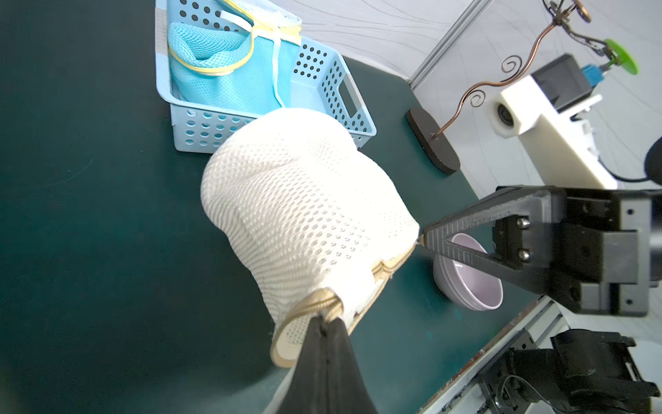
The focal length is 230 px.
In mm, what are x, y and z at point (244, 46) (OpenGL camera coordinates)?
(-104, 183, -295)

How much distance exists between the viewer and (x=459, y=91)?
0.73 meters

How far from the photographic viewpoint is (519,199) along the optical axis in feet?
0.49

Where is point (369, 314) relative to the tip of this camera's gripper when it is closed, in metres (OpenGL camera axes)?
(0.058, -0.093, -0.217)

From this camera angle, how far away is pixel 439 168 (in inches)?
23.91

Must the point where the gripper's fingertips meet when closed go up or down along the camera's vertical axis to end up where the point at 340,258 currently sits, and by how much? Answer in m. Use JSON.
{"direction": "up", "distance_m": 0.027}

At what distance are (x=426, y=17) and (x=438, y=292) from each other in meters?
0.70

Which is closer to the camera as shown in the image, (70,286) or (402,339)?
(70,286)

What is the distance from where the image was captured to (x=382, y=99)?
64.6 centimetres

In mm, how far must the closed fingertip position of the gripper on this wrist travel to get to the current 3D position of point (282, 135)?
130

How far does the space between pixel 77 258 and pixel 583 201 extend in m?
0.38

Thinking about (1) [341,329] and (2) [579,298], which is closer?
(1) [341,329]

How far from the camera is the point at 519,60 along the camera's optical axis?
1.612 ft

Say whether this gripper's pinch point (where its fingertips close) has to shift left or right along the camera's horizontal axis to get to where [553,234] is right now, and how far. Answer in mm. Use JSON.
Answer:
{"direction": "right", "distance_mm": 144}

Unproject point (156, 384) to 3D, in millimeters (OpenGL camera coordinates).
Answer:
(-138, -140, -188)

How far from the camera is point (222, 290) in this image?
0.24 meters

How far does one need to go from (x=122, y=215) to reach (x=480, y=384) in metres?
0.51

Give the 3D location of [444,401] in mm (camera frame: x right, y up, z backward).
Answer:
(156, -248, -307)

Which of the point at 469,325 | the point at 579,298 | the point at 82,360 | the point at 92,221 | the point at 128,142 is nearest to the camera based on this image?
the point at 579,298

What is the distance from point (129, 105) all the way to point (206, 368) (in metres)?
0.29

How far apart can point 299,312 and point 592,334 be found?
450mm

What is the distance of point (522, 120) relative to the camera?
14.8 centimetres

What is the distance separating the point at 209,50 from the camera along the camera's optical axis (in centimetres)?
30.0

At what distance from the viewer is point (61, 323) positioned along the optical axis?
7.06 inches

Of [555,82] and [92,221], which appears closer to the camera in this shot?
[555,82]

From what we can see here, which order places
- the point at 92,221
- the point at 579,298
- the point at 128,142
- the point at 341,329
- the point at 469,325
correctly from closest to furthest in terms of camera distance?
1. the point at 341,329
2. the point at 579,298
3. the point at 92,221
4. the point at 128,142
5. the point at 469,325

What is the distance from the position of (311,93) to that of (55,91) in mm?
362
